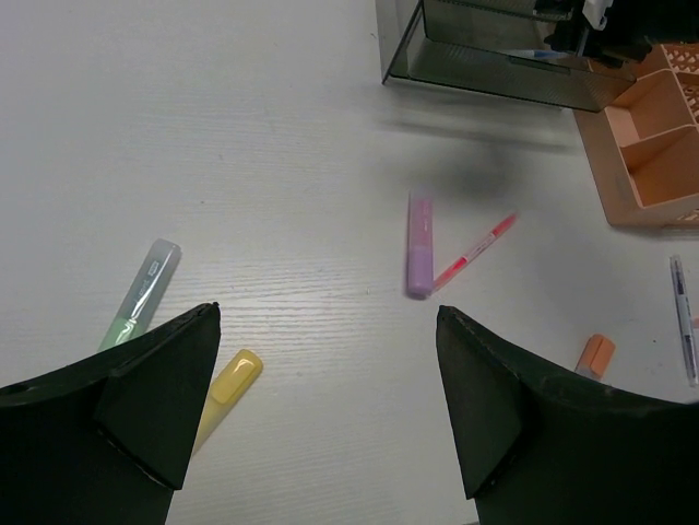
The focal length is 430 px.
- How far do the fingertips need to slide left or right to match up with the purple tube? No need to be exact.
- 8 cm right
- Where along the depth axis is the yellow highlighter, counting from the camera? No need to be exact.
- 34 cm
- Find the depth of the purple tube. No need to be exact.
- 40 cm
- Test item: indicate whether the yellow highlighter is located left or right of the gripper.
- left
